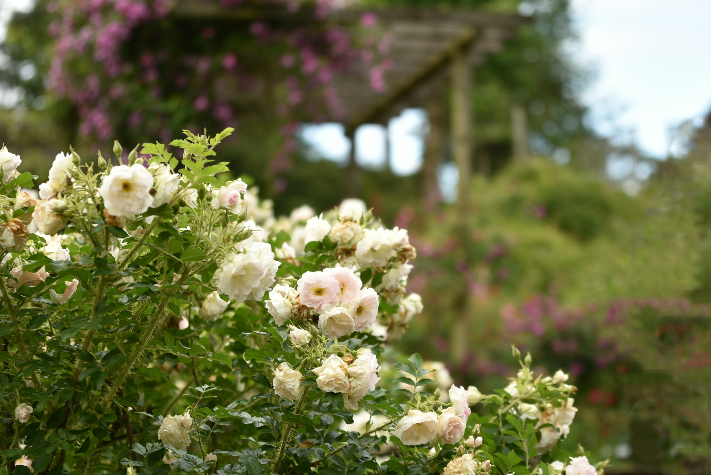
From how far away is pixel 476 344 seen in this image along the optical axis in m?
7.86

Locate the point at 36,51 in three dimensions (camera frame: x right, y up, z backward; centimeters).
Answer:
(-336, 196, -817)

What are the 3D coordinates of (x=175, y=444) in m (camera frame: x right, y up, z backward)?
(-0.33, -0.38, -1.40)

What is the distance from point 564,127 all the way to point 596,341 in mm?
19224

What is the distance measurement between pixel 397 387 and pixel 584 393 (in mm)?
5699

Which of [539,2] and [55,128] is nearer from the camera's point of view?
[55,128]

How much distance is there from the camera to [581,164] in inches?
711

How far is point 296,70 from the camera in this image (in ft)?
21.3

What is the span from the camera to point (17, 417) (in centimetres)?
135

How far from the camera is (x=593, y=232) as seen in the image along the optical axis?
538 inches

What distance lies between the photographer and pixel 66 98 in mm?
6646

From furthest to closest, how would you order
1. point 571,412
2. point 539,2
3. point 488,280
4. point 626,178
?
1. point 539,2
2. point 626,178
3. point 488,280
4. point 571,412

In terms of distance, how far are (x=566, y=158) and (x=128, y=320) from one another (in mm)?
24620

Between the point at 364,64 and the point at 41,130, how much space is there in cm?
343

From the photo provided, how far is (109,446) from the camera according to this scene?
4.81 feet

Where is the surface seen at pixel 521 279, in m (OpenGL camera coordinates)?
(2.18, -0.55, -10.23)

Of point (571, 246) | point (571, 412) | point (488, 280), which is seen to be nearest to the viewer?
point (571, 412)

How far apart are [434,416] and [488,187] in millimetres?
13613

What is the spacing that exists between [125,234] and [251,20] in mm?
5267

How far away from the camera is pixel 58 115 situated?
22.2ft

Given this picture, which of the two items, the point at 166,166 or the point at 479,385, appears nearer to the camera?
the point at 166,166

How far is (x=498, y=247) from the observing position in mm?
6935

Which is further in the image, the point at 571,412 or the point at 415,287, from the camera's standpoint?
the point at 415,287
